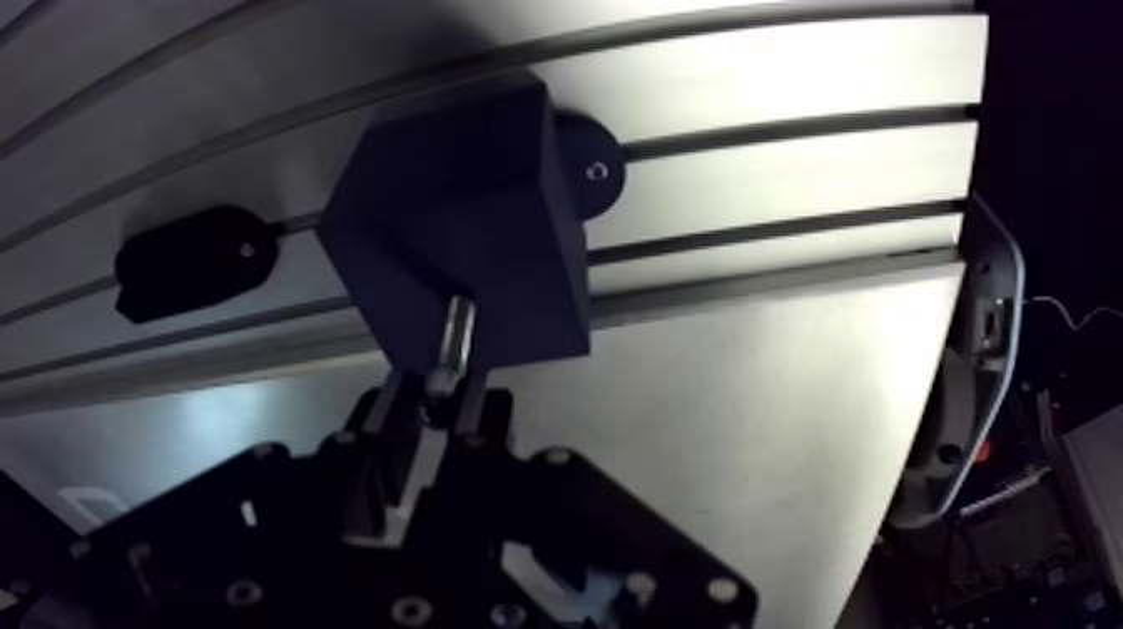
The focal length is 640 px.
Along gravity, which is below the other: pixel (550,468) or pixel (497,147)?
pixel (497,147)
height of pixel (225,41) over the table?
around 0.0 centimeters
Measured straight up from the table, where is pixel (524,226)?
around 6.8 centimeters
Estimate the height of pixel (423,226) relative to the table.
around 6.8 centimeters
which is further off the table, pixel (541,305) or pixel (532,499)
pixel (532,499)
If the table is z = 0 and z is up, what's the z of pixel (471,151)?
around 4.2 centimeters
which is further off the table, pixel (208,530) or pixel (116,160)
pixel (208,530)
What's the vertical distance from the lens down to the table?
around 23.1 centimeters
